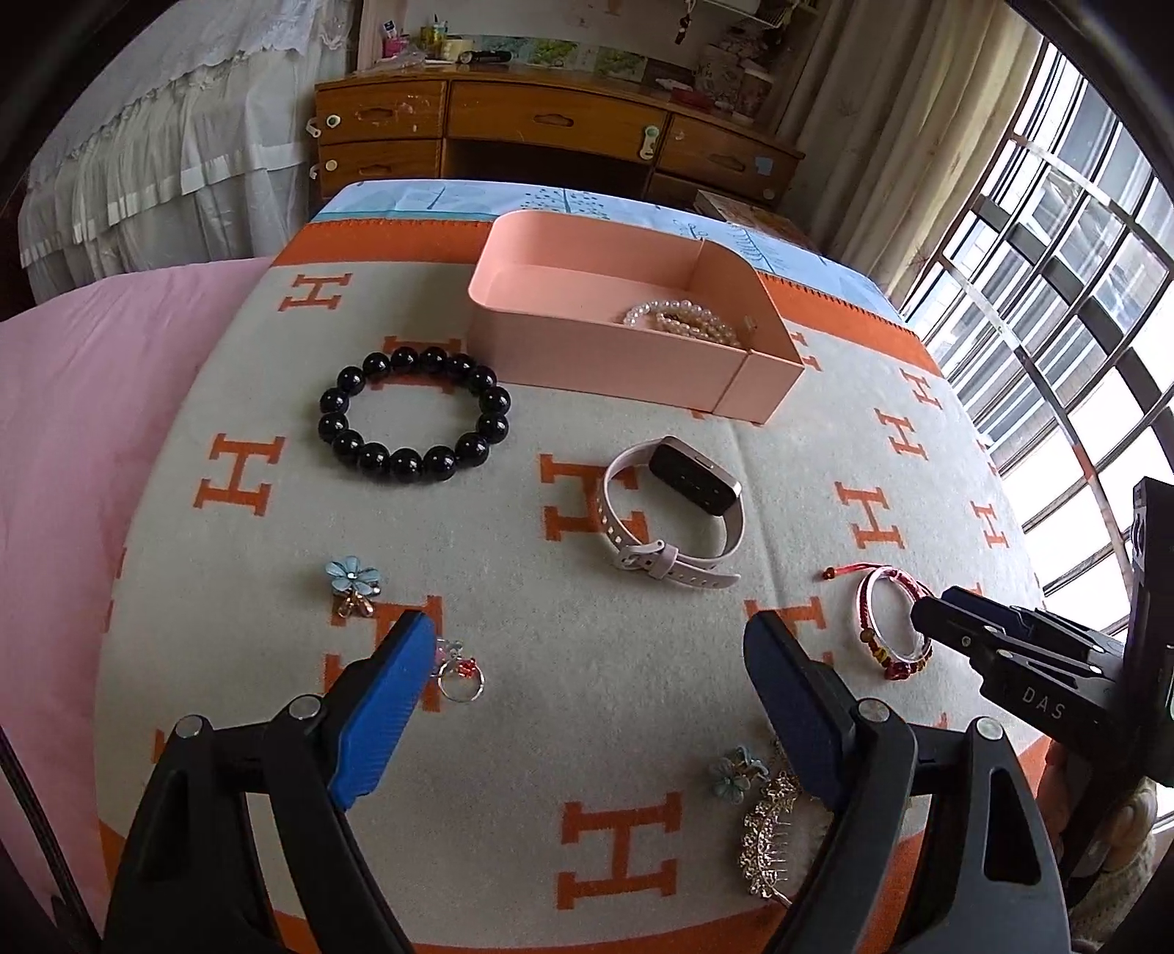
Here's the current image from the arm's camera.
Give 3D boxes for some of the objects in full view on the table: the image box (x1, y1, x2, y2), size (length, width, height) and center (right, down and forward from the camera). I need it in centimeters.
1. blue flower hair clip: [710, 746, 770, 804], [1.9, 1.8, 1.6], [5.7, 11.2, 13.7] cm
2. blue flower hair clip: [325, 556, 381, 618], [2.1, 2.0, 1.6], [-8.7, 4.0, 15.0] cm
3. pink smart watch: [597, 436, 744, 589], [6.7, 6.0, 2.2], [3.8, 1.6, 19.3] cm

